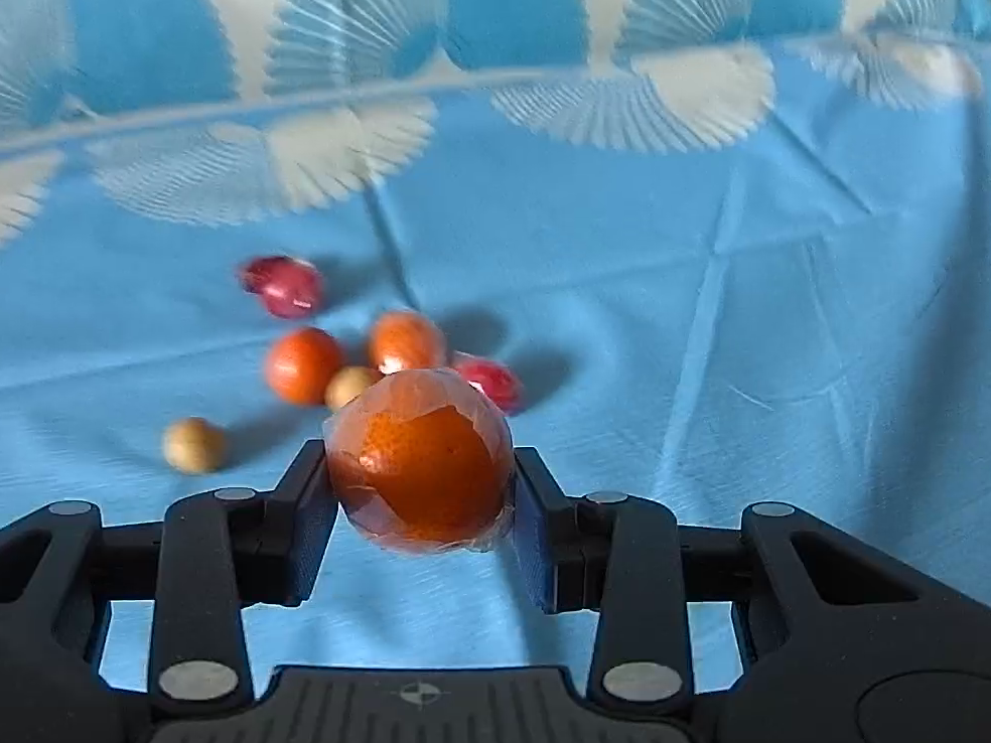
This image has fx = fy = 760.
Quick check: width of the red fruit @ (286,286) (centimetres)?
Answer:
3.3 centimetres.
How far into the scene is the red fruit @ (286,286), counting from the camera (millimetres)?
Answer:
385 millimetres.
